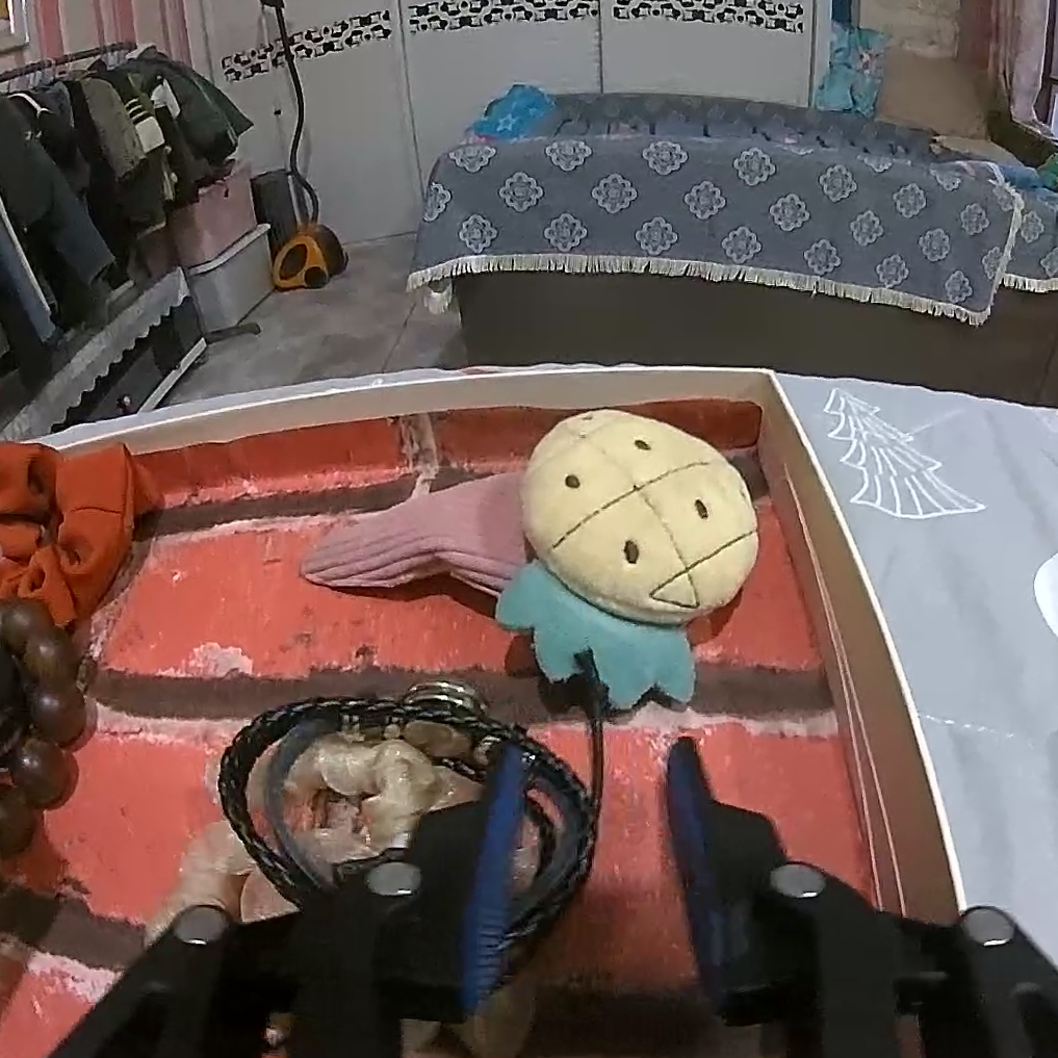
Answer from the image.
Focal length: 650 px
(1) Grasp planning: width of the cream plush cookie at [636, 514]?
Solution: It's about 6.0 cm across.
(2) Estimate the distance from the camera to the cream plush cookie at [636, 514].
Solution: Estimated at 14.6 cm.
